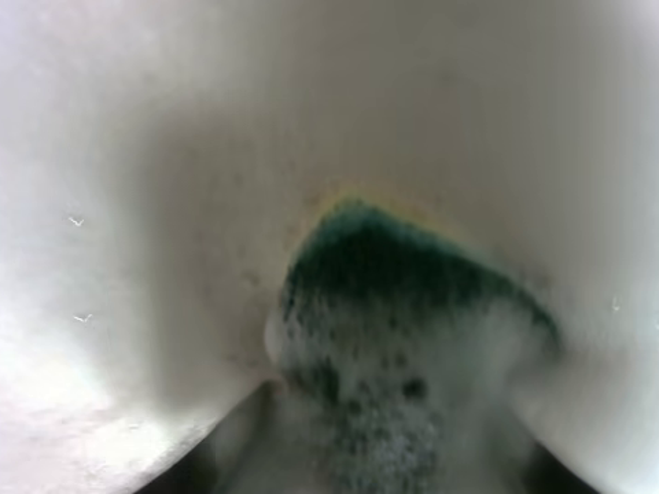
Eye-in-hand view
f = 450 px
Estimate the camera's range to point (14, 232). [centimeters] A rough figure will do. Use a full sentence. The camera sees point (14, 232) at a depth of 10 centimetres.
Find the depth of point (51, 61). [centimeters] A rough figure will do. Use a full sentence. The depth of point (51, 61) is 9 centimetres.
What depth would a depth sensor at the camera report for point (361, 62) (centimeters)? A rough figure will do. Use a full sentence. From the viewpoint of this photo, point (361, 62) is 10 centimetres away.
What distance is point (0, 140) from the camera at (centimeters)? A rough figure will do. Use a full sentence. The distance from the camera to point (0, 140) comes out to 10 centimetres.
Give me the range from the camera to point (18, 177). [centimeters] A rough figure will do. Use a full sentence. The image puts point (18, 177) at a depth of 10 centimetres.
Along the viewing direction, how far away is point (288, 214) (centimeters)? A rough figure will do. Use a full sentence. Point (288, 214) lies at roughly 11 centimetres from the camera.
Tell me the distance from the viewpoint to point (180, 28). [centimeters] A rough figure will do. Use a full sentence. From the lens, point (180, 28) is about 9 centimetres away.
